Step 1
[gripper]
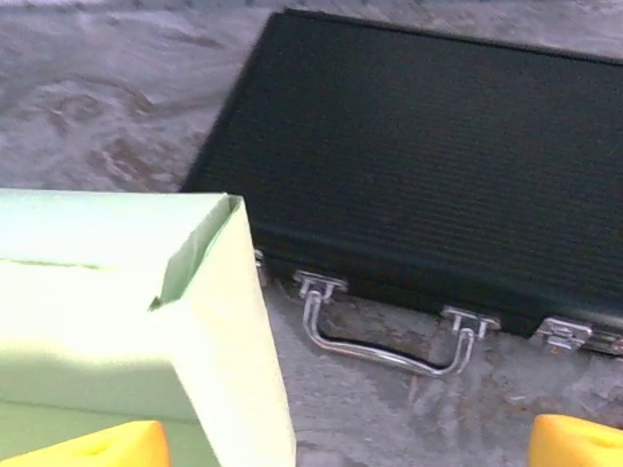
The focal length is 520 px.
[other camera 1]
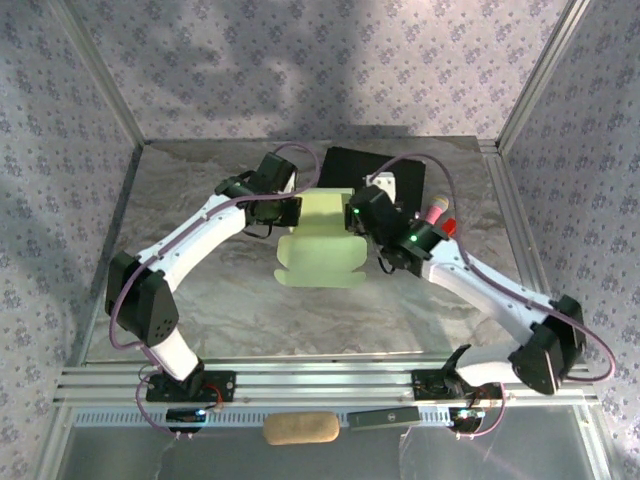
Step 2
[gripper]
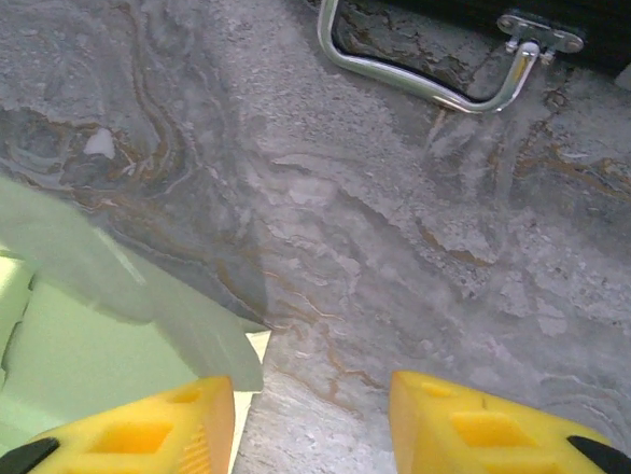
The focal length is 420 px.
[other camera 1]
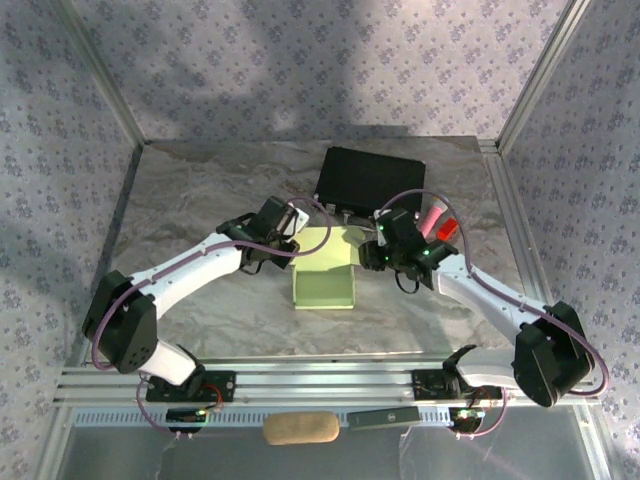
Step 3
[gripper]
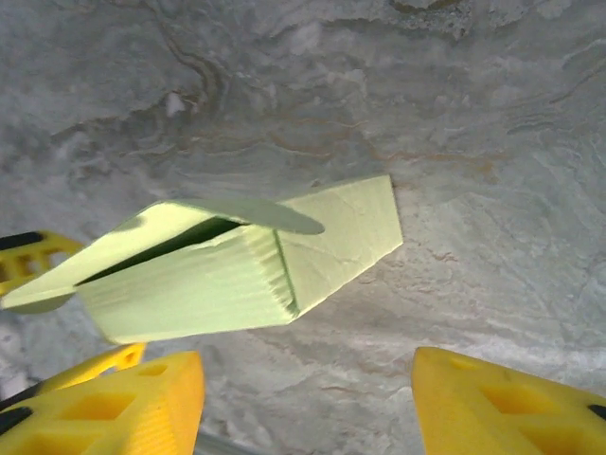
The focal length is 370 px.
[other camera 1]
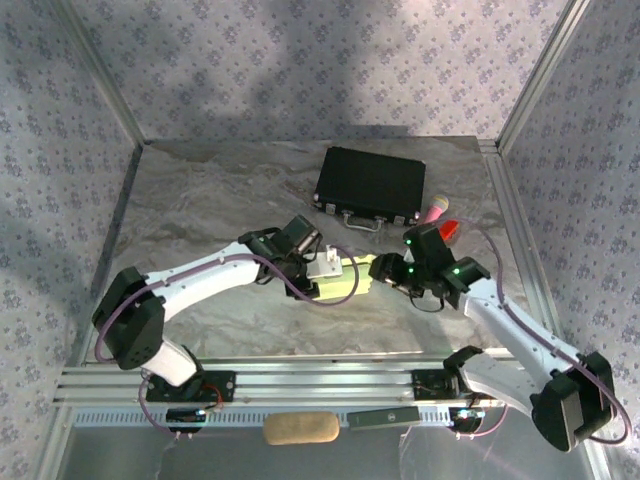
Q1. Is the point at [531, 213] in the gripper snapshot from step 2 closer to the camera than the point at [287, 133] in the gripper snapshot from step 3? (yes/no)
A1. yes

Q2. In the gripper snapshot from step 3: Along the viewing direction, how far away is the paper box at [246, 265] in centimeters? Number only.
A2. 12.6

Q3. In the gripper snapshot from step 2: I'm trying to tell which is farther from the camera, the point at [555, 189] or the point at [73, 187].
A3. point at [73, 187]

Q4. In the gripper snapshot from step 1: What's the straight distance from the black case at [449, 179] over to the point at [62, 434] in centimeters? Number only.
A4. 23.9

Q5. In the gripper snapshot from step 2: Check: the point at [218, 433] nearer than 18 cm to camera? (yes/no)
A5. yes

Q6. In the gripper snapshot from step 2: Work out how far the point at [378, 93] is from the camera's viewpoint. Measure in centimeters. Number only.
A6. 21.9

